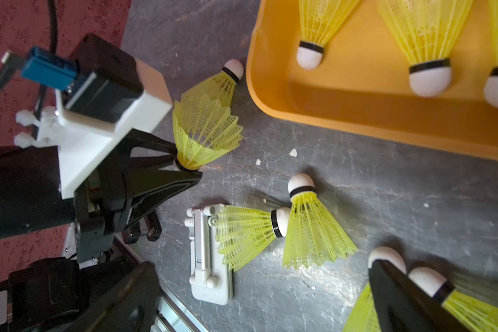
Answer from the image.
**Question:** Are the gripper fingertips closer than 9 in to the neon yellow-green plastic shuttlecock at (248, 228)? Answer yes or no.
**Answer:** Yes

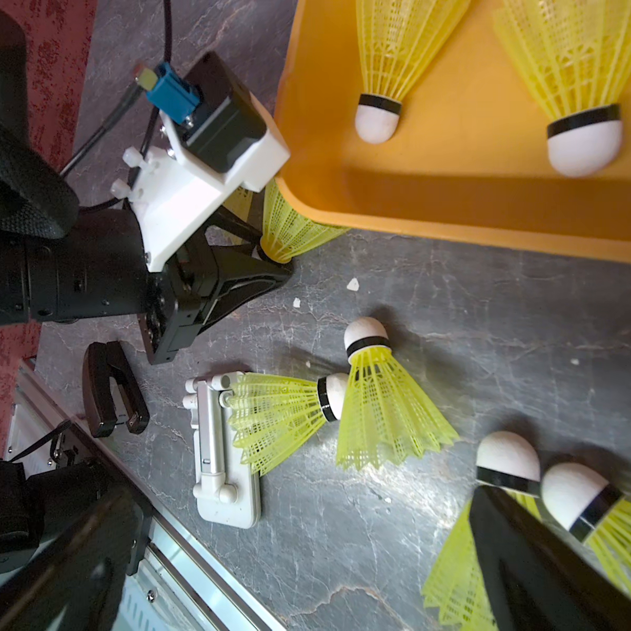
**Question:** Are the gripper fingertips closer than 10 in to the neon yellow-green plastic shuttlecock at (281, 408)? Answer yes or no.
**Answer:** Yes

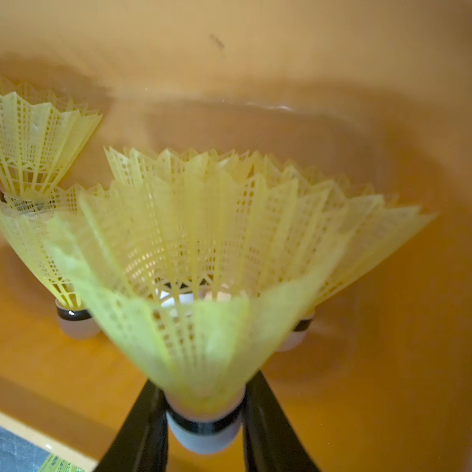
**Question:** Are the gripper fingertips closer than 7.7 in to the neon yellow-green plastic shuttlecock at (34, 128)? Answer yes or no.
**Answer:** Yes

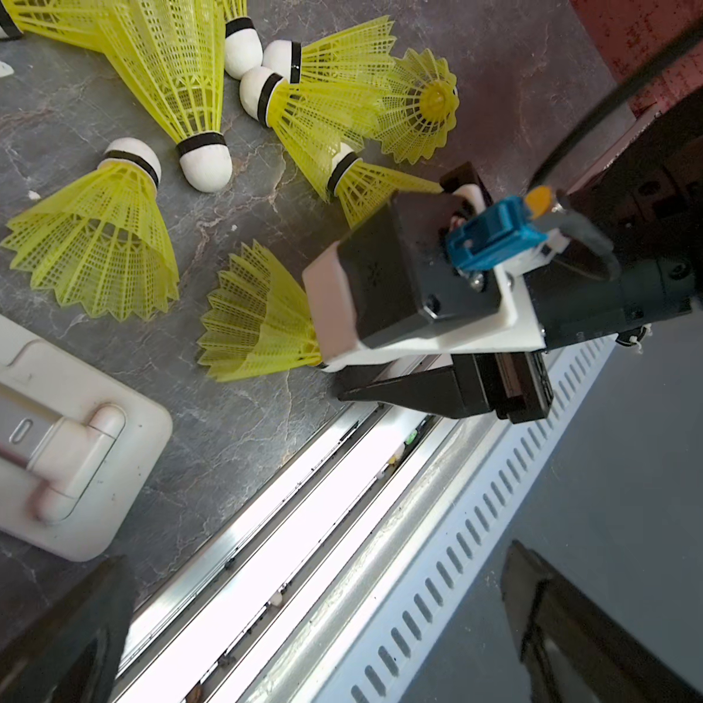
**Question:** Are the gripper fingertips closer than 4 in to the shuttlecock at (92, 245)? Answer yes or no.
**Answer:** No

